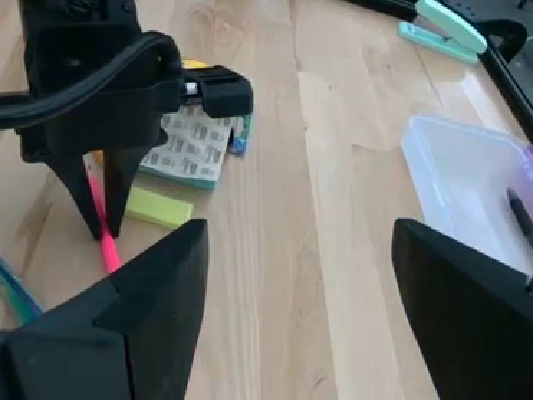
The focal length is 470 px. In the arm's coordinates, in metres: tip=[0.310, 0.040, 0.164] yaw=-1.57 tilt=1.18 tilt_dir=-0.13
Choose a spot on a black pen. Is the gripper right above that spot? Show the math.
Black pen: at (519, 210)
Where the gripper would land: below the picture
Offset right in the picture ~ 0.300 m
Offset up in the picture ~ 0.213 m
Picture right, in the arm's axes = (cos(yaw), sin(yaw)) = (cos(-1.57), sin(-1.57)) = (0.001, -1.000)
Picture up, in the arm's axes = (-sin(yaw), cos(yaw)) = (1.000, 0.001)
Move = offset right * picture right + offset up * picture up = 0.300 * (0.001, -1.000) + 0.213 * (1.000, 0.001) = (0.213, -0.300) m
Goal = tip + move = (0.310, 0.040) + (0.213, -0.300) = (0.523, -0.260) m
Distance to move = sqrt(0.213**2 + (-0.300)**2) = 0.368 m
Lined up (within 0.02 m)? 0.368 >= 0.02, so no
